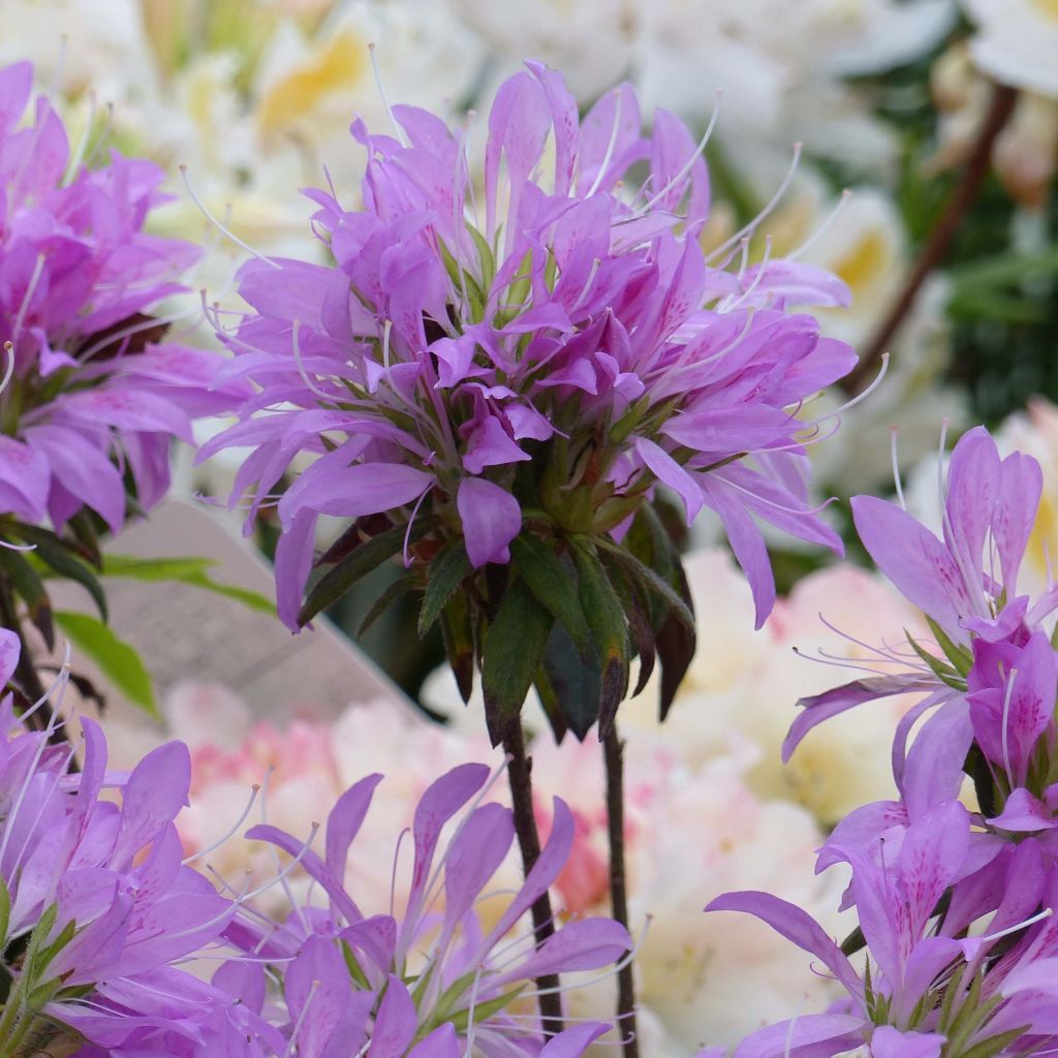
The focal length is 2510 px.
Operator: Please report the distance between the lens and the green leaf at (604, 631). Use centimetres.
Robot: 41.5
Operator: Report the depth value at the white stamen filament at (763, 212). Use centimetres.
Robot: 48.4
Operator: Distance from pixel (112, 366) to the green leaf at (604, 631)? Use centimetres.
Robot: 13.0
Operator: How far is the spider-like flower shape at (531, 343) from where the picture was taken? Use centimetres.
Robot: 41.0
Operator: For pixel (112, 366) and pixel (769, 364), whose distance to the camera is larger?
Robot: pixel (112, 366)
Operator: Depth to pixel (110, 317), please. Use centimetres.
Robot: 48.5
